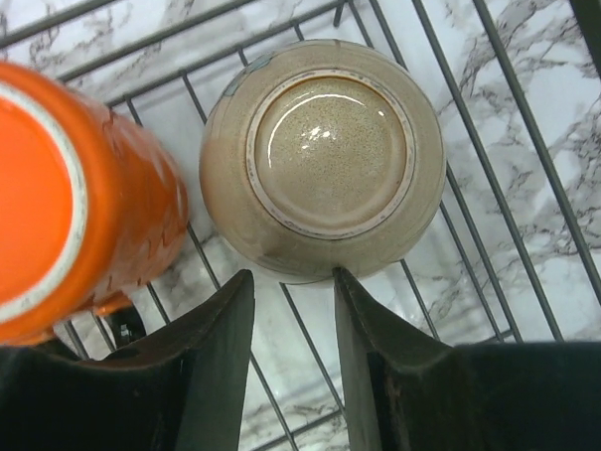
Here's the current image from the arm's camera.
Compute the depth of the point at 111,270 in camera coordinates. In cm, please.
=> Around 11.8 centimetres.
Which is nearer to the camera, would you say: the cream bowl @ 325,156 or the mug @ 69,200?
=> The mug is closer.
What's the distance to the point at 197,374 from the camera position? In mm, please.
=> 74 millimetres from the camera.
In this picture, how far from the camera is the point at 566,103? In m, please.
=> Maybe 0.223 metres.
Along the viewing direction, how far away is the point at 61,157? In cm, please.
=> It's 10.6 centimetres away.
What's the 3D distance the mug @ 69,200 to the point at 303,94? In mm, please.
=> About 79 millimetres.
